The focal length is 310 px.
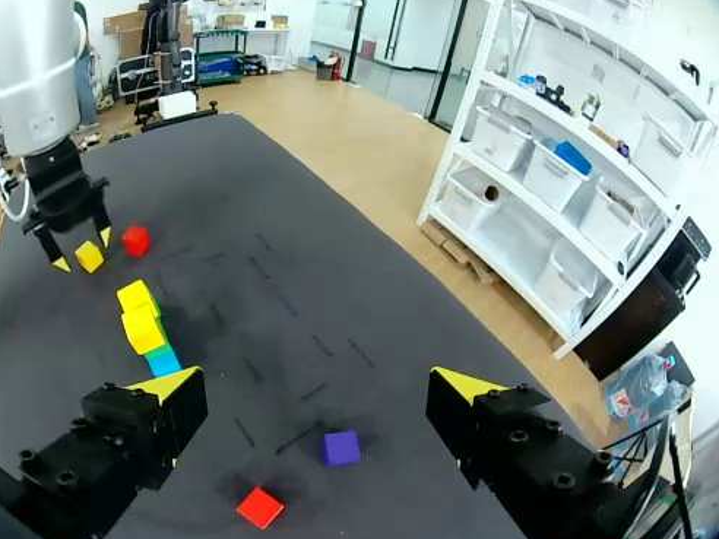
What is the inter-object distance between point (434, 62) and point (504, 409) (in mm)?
3694

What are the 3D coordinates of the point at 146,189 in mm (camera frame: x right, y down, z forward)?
(-395, -152, 466)

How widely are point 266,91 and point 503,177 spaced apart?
2739 millimetres

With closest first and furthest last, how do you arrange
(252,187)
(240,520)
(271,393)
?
1. (240,520)
2. (271,393)
3. (252,187)

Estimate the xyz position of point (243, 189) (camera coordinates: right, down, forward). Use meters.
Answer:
(-0.208, -0.146, 0.520)

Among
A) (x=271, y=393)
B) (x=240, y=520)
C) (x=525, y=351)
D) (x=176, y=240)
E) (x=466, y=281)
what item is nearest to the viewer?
(x=240, y=520)

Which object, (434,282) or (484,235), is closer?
(434,282)

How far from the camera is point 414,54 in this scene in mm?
2885

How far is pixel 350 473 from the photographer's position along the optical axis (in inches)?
10.27

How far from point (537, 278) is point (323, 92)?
2954 millimetres

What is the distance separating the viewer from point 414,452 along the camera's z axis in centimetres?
28.9

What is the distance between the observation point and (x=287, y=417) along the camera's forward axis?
287 mm

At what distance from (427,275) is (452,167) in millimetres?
1249

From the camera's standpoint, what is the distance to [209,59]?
2.403m

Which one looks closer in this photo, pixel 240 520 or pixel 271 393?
pixel 240 520

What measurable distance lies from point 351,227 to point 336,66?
3798 millimetres

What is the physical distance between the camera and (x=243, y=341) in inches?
13.08

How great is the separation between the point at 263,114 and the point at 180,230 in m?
2.448

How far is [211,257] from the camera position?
0.402 m

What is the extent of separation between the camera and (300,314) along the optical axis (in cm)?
37.6

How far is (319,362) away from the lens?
339mm

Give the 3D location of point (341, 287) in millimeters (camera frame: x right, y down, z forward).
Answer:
(-25, 24, 421)

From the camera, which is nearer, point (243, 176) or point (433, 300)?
point (433, 300)
